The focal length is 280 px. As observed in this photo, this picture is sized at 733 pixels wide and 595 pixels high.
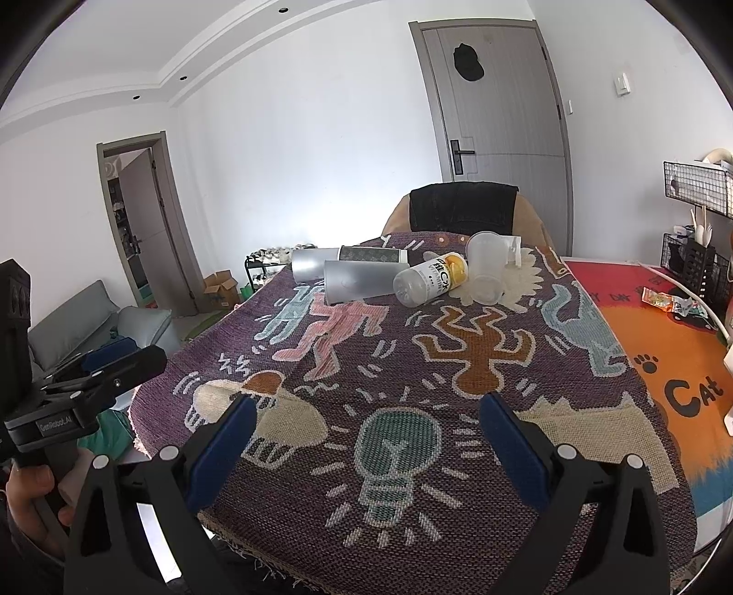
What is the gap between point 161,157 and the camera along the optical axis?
193.4 cm

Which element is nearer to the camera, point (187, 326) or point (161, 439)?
point (161, 439)

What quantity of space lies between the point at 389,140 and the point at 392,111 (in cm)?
21.6

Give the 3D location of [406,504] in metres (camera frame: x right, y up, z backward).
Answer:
(0.031, -0.148, -0.179)

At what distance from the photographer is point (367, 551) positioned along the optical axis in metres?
0.148

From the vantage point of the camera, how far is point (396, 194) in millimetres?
1798

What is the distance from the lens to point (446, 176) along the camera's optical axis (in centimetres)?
161.4

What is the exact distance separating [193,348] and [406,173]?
1723 millimetres

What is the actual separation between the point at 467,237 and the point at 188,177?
283.5 cm

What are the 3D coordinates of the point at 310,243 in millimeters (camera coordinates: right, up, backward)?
(-457, 565, -2202)

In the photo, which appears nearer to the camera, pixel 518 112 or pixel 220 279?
pixel 518 112

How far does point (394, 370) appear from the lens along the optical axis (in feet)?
1.085

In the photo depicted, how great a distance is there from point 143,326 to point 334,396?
177.6cm

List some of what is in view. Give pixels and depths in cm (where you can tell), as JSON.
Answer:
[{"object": "clear cup", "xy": [486, 268]}, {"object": "small bottle", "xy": [430, 278], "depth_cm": 43.5}, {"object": "dark-sleeved tumbler", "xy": [374, 254], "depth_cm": 54.3}]

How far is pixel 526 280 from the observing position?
1.529ft

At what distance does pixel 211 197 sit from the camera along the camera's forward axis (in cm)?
225.4

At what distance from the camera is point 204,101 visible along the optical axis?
173.4 cm

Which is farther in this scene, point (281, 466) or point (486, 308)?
point (486, 308)
